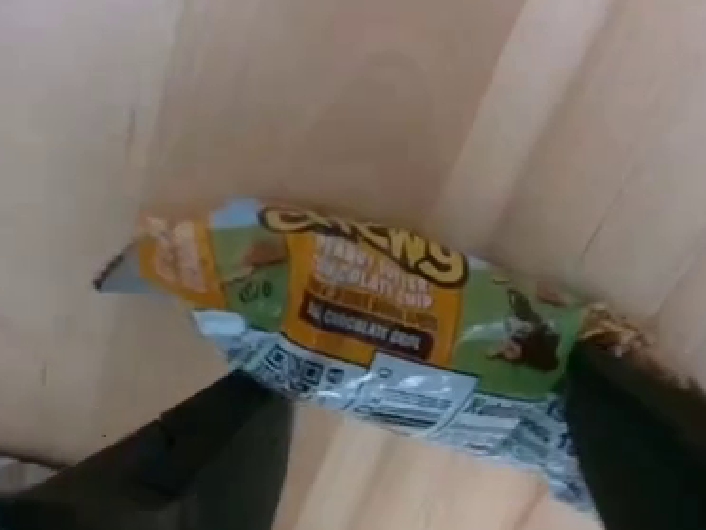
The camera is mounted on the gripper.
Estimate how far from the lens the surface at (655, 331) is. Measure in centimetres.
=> Maybe 11 cm.
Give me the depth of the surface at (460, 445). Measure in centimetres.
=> It's about 10 cm away.
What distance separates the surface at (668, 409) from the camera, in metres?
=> 0.08 m.
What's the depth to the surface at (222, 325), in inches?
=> The surface at (222, 325) sits about 3 in away.
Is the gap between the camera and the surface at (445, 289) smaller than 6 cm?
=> no
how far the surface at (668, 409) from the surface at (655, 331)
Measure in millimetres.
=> Just about 36 mm.
